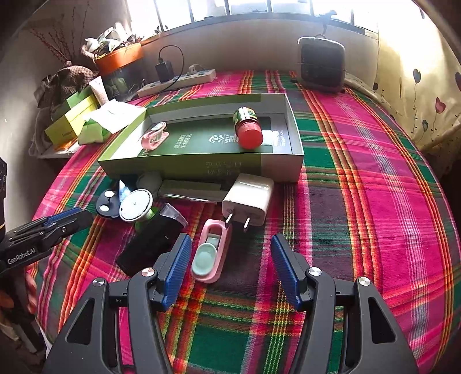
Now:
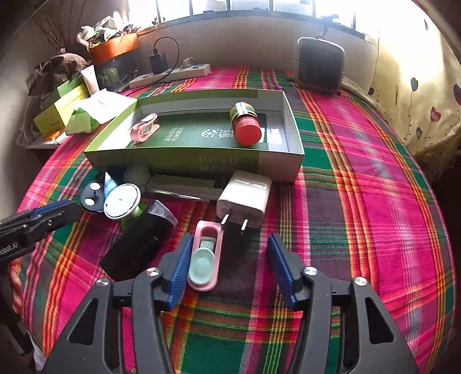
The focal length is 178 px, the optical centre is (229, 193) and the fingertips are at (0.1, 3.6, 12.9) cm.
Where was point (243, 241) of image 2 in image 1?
[247, 239]
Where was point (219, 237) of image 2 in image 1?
[223, 234]
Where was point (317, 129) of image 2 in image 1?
[321, 128]
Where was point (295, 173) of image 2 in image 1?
[297, 174]
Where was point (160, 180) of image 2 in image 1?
[171, 185]
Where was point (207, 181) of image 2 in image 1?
[213, 184]
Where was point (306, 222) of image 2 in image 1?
[308, 220]
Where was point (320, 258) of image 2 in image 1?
[322, 254]
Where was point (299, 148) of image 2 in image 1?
[300, 149]
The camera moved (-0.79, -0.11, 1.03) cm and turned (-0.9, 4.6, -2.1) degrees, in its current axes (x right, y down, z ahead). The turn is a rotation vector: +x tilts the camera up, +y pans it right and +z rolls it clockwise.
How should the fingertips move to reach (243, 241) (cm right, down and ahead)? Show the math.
Same point in image 1: (247, 239)
Lens distortion: small
Corrected for the turn = (247, 239) rotated by (0.9, -4.6, 2.1) degrees = (231, 236)
Disparity in x = 231 - 243 = -12 px
Pixels from centre = 231 - 229 = 2 px
Depth = (focal length * move right - pixels from centre * move ahead) / disparity = (178 * (-0.79) - 2 * 1.03) / (-12) = (-140.62 - 2.06) / (-12) = -142.68 / (-12) = 11.9 cm
Right of the camera ≈ 1.0 cm
Down from the camera ≈ 3.4 cm
Offset = (right, down, depth) - fingertips = (1.0, 3.4, 11.9) - (0.1, 3.6, 12.9) = (0.9, -0.2, -1.0) cm
Between the fingers? yes
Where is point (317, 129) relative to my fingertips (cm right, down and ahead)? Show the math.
Same point in image 1: (321, 128)
Lens distortion: too large to triangulate
Depth ≈ 21.9 cm
Right of the camera ≈ 12.6 cm
Down from the camera ≈ -9.1 cm
Offset = (right, down, depth) - fingertips = (12.6, -9.1, 21.9) - (0.1, 3.6, 12.9) = (12.5, -12.7, 9.0) cm
Between the fingers? no
